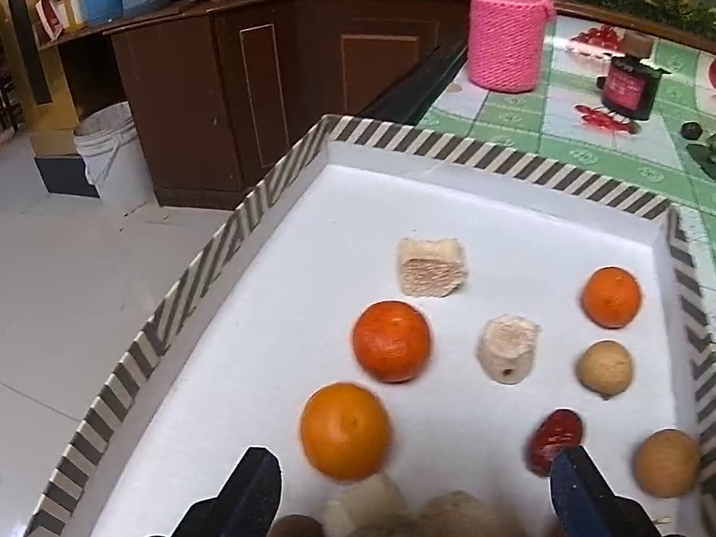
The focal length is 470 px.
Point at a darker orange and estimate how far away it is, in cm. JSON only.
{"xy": [392, 340], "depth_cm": 17.8}
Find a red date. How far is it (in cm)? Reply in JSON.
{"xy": [554, 432], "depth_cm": 16.9}
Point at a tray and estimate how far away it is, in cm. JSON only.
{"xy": [514, 163], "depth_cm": 26.2}
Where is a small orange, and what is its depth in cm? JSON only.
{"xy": [611, 297], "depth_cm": 21.0}
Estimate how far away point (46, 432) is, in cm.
92.7
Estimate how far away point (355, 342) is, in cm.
18.1
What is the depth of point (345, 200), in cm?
27.0
